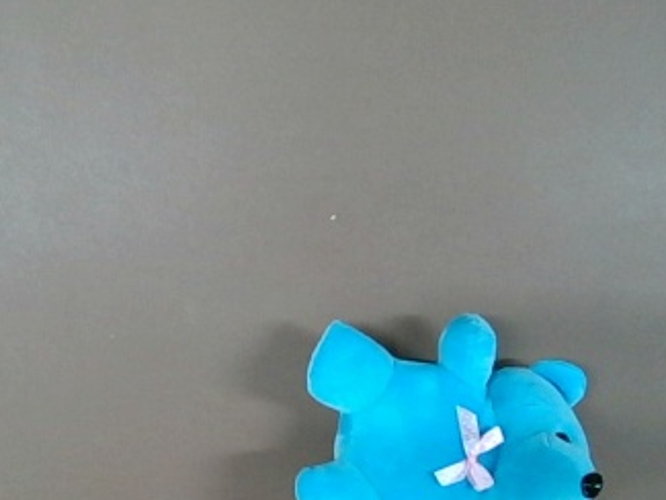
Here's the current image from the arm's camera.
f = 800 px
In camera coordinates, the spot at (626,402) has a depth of 0.557 meters.
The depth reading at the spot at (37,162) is 0.519 meters.
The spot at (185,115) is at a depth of 0.528 meters.
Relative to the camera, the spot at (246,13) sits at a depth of 0.530 meters.
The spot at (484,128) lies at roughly 0.545 meters from the camera.
